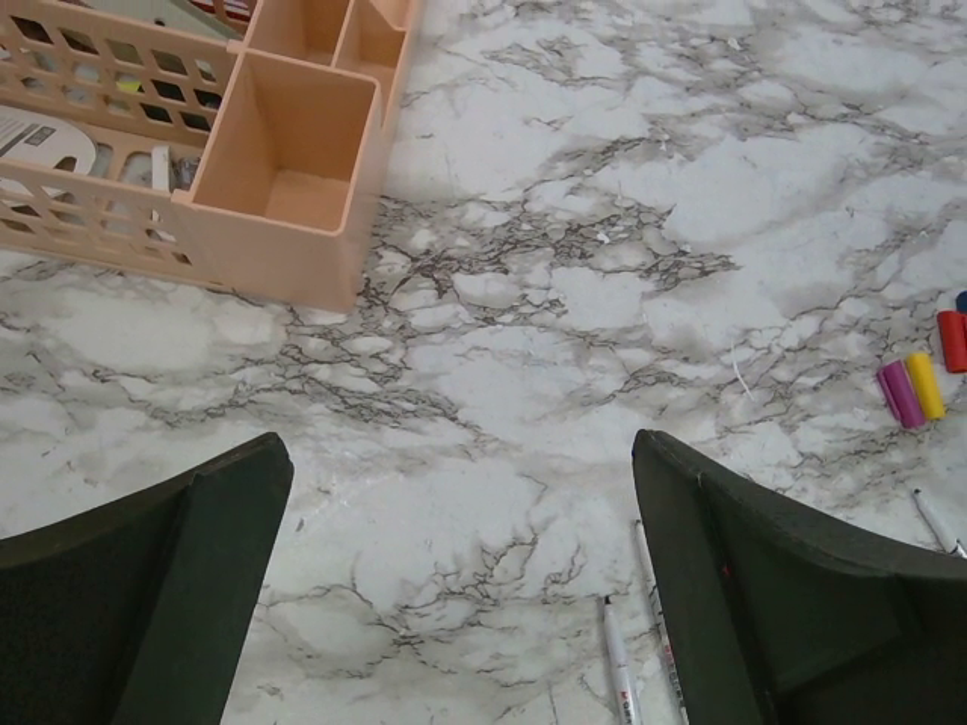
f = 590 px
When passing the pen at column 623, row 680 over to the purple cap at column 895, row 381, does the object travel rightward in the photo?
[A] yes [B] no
A
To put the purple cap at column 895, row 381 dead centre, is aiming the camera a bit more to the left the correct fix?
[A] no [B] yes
A
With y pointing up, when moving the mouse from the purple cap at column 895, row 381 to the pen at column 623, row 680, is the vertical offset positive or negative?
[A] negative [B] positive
A
